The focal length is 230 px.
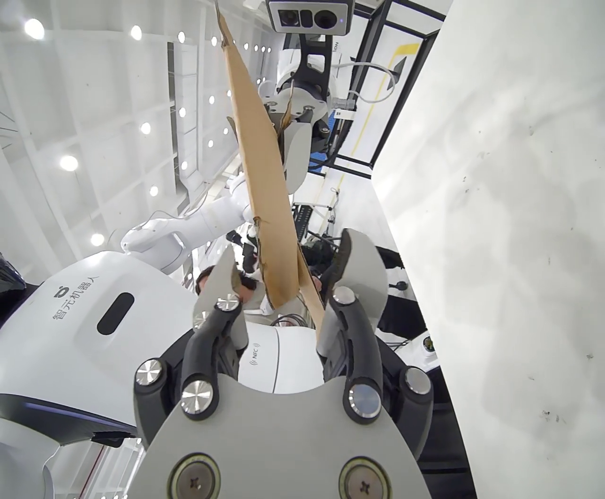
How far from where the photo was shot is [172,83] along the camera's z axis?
370.8cm

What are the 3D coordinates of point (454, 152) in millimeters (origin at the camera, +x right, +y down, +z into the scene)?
(246, -140, 331)

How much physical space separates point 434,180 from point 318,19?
0.997 ft

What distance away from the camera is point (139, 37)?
9.377ft

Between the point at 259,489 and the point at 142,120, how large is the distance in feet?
14.905

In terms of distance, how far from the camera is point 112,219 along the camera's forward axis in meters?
3.434

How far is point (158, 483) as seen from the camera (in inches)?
1.71

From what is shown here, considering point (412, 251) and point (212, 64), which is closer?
point (412, 251)

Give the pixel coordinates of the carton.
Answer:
[263,203]

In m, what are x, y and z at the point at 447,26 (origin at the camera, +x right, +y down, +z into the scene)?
(0.312, -0.440, 0.410)

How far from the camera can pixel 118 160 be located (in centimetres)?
323.4

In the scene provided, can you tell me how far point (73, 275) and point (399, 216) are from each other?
0.573 meters

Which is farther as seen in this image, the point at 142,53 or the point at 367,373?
the point at 142,53

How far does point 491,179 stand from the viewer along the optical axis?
255 millimetres

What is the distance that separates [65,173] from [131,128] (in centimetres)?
113.9

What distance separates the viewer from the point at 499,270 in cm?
22.2

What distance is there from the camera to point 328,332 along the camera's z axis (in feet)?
0.279

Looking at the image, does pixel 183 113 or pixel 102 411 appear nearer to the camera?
pixel 102 411
